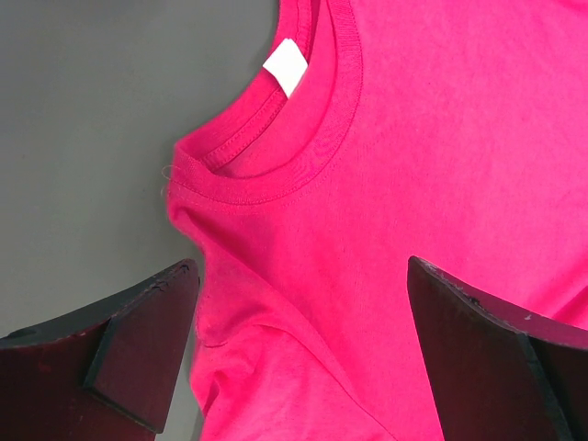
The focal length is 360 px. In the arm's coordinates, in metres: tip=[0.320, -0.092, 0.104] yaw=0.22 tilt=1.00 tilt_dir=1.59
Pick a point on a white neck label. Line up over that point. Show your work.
White neck label: at (287, 63)
Going straight down, the gripper lands at: (264, 264)
Gap right in the picture ≈ 0.012 m
Gap up in the picture ≈ 0.131 m
Picture right, in the arm's axes = (cos(yaw), sin(yaw)) = (cos(0.22), sin(0.22)) = (0.976, 0.218)
Picture up, in the arm's axes = (-sin(yaw), cos(yaw)) = (-0.218, 0.976)
Move = gap right * picture right + gap up * picture up = 0.012 * (0.976, 0.218) + 0.131 * (-0.218, 0.976) = (-0.017, 0.130) m
Goal = tip + move = (0.320, -0.092) + (-0.017, 0.130) = (0.303, 0.038) m
Length of the move = sqrt((-0.017)^2 + 0.130^2) = 0.131 m
Lined up before moving (within 0.02 m)? 0.131 >= 0.02, so no
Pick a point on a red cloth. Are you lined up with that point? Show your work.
Red cloth: at (427, 138)
Going straight down, the gripper lands at: (264, 264)
Gap right in the picture ≈ 0.122 m
Gap up in the picture ≈ 0.093 m
Picture right, in the arm's axes = (cos(yaw), sin(yaw)) = (cos(0.22), sin(0.22)) = (0.976, 0.218)
Picture up, in the arm's axes = (-sin(yaw), cos(yaw)) = (-0.218, 0.976)
Move = gap right * picture right + gap up * picture up = 0.122 * (0.976, 0.218) + 0.093 * (-0.218, 0.976) = (0.099, 0.117) m
Goal = tip + move = (0.320, -0.092) + (0.099, 0.117) = (0.419, 0.025) m
Length of the move = sqrt(0.099^2 + 0.117^2) = 0.153 m
Lined up (within 0.02 m)? 0.153 >= 0.02, so no
